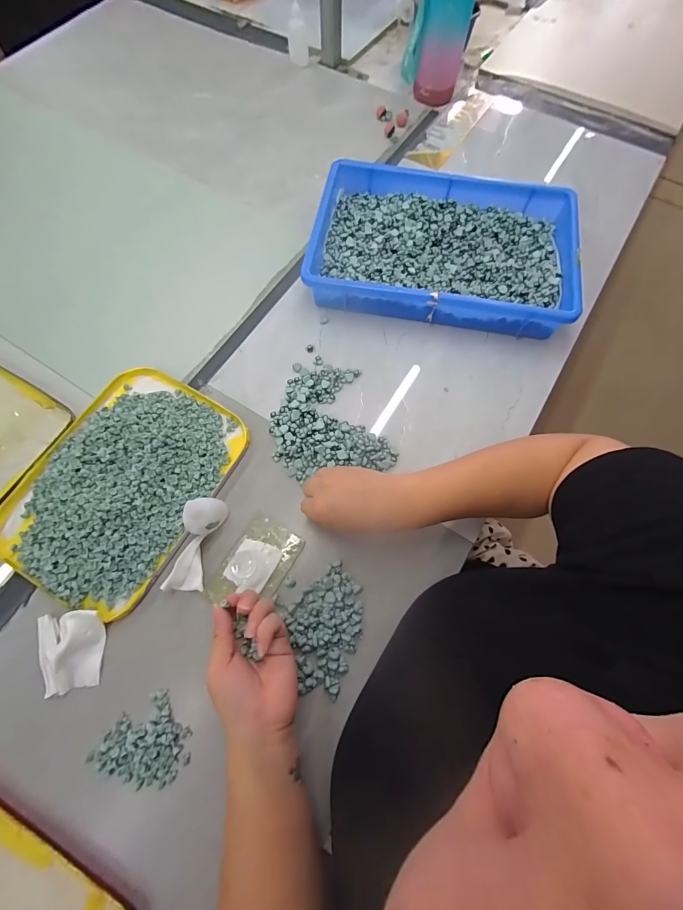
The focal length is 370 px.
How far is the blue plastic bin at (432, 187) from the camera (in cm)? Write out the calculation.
Endpoints: (311, 232), (581, 266)
Physical size ≈ 40.2 cm
Size in pixels = √((581 - 311)² + (266 - 232)²) = 272 px
Depth = focal length · physical size / size in pixels = 370 · 40.2 / 272 = 54.7 cm
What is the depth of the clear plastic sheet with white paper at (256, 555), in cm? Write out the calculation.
Endpoints: (270, 519), (215, 604)
Physical size ≈ 11.4 cm
Size in pixels = √((270 - 215)² + (604 - 519)²) = 101 px
Depth = focal length · physical size / size in pixels = 370 · 11.4 / 101 = 41.8 cm
